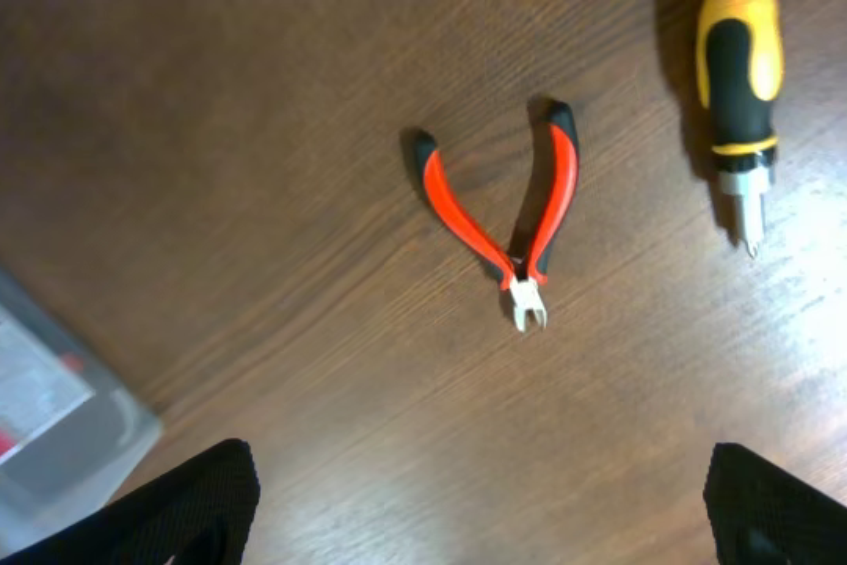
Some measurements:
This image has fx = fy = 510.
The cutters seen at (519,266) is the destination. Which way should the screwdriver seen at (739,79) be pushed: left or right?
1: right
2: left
2: left

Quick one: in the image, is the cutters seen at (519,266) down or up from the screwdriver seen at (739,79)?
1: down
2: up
1: down

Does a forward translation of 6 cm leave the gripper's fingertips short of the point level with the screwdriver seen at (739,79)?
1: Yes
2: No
1: Yes

